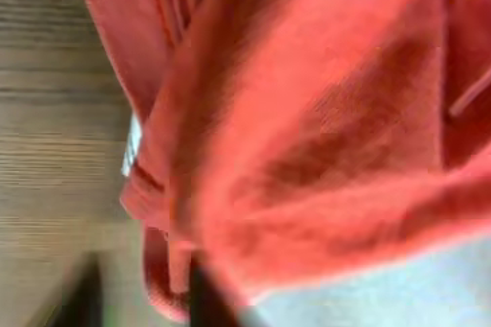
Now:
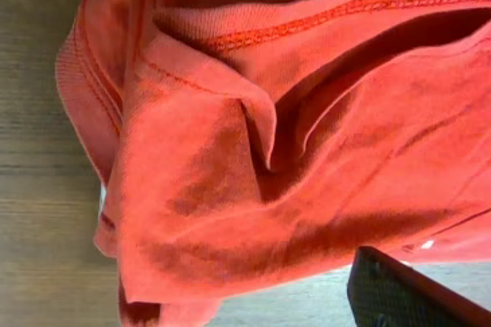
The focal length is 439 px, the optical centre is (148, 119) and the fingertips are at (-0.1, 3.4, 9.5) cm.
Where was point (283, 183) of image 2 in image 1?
[476, 138]
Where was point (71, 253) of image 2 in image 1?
[80, 206]
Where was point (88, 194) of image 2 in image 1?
[110, 130]
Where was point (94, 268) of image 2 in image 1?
[109, 222]
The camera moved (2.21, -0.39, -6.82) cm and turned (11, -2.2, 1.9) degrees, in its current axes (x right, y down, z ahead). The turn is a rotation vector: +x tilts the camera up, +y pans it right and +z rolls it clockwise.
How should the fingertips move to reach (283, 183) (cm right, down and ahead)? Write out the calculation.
Same point in image 1: (476, 138)
Lens distortion: small
With the camera's turn undone = (476, 138) rotated by (-11, 2.2, -1.9) degrees = (514, 214)
Disparity in x = 514 - 283 = 231 px
Pixels from centre = 514 - 148 = 366 px
Depth = (focal length * move right - pixels from centre * move ahead) / disparity = (439 * 2.21 - 366 * (-6.82)) / 231 = (970.19 - (-2496.12)) / 231 = 3466.31 / 231 = 15.0 cm
Right of the camera = (x - centre x) * depth / focal length = (283 - 148) * 15.0 / 439 = 4.6 cm
Down from the camera = (y - centre y) * depth / focal length = (183 - 119) * 15.0 / 439 = 2.2 cm
From the fingertips = (right, down, depth) - fingertips = (4.6, 2.2, 15.0) - (-0.1, 3.4, 9.5) = (4.7, -1.2, 5.5) cm
Between the fingers? no
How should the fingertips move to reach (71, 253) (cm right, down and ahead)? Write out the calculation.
Same point in image 1: (80, 206)
Lens distortion: small
With the camera's turn undone = (80, 206) rotated by (-11, 2.2, -1.9) degrees = (98, 300)
Disparity in y = 300 - 253 = 47 px
Pixels from centre = 300 - 119 = 181 px
Depth = (focal length * move down - pixels from centre * move ahead) / disparity = (439 * (-0.39) - 181 * (-6.82)) / 47 = (-171.21 - (-1234.42)) / 47 = 1063.21 / 47 = 22.6 cm
Right of the camera = (x - centre x) * depth / focal length = (71 - 148) * 22.6 / 439 = -4.0 cm
Down from the camera = (y - centre y) * depth / focal length = (253 - 119) * 22.6 / 439 = 6.9 cm
From the fingertips = (right, down, depth) - fingertips = (-4.0, 6.9, 22.6) - (-0.1, 3.4, 9.5) = (-3.9, 3.5, 13.1) cm
Between the fingers? no
